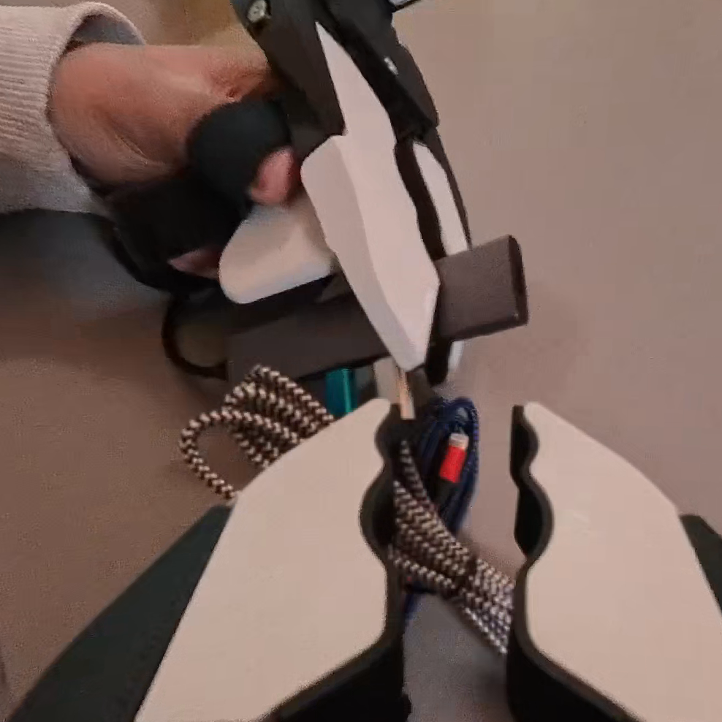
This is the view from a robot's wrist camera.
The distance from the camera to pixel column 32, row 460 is two hundred twenty-four millimetres.
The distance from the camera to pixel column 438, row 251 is one hundred seventy-six millimetres.
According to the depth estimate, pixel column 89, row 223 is two hundred eighty-four millimetres from the camera.
